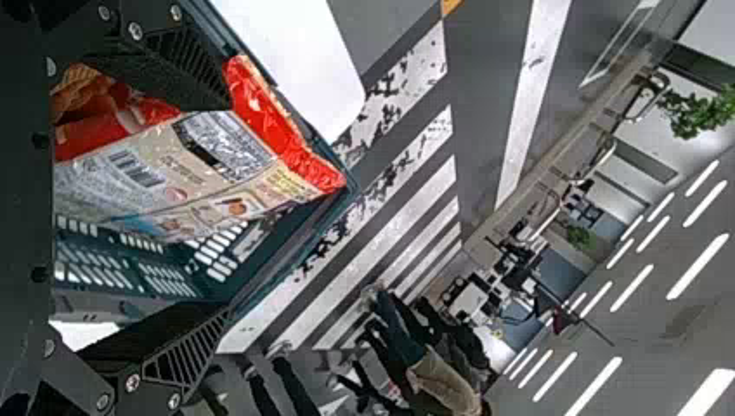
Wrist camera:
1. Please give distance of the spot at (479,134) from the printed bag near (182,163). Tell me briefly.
Best guess: 3.34 metres.
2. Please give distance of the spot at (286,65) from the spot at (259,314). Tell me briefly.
Best guess: 2.36 metres.
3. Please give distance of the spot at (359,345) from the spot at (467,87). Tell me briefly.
Best guess: 4.15 metres.
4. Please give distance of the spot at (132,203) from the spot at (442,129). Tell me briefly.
Best guess: 2.60 metres.
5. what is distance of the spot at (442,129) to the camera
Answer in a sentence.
The camera is 2.70 metres from the spot at (442,129).
